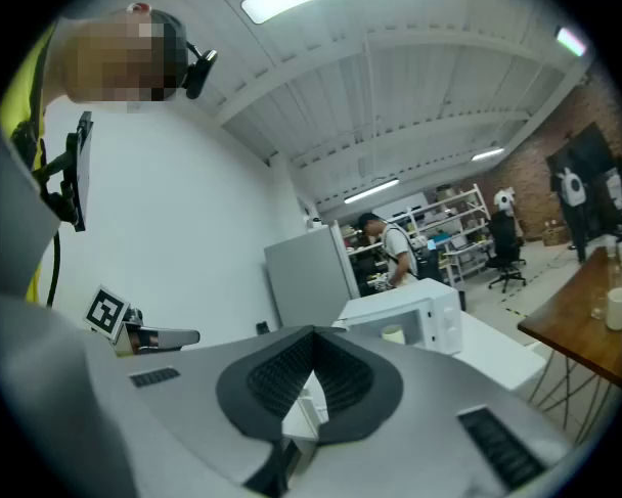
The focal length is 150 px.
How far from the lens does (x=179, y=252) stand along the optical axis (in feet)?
1.99

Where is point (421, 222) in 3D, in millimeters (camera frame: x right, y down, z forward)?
(3050, -737, 3667)

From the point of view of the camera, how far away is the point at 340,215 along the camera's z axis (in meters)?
3.94

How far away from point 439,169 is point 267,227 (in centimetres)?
438.8

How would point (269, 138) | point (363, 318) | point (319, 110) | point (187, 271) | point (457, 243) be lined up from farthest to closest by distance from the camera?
point (457, 243), point (269, 138), point (319, 110), point (187, 271), point (363, 318)

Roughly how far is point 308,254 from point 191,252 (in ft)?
2.20

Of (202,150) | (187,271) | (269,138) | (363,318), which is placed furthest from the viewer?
(269,138)

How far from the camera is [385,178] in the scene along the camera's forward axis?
3331 mm

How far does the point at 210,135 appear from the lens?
0.97 meters

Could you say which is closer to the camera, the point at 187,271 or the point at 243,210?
the point at 187,271

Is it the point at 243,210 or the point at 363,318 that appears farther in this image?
the point at 243,210

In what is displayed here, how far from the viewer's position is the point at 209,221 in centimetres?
82.1

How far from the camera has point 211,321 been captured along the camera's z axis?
638 millimetres

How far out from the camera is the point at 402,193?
3479mm

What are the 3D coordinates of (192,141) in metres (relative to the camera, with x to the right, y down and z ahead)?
(-0.828, -0.748, 0.796)

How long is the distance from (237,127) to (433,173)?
4.52 meters

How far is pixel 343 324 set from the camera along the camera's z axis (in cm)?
53.8

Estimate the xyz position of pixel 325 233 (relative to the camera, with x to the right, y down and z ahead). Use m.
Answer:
(0.096, -0.100, 0.996)

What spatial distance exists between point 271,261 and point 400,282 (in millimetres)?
1100

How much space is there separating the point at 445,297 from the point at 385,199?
12.459ft

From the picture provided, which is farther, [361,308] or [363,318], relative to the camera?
[361,308]

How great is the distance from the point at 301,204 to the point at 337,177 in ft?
4.90

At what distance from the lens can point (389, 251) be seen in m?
1.28
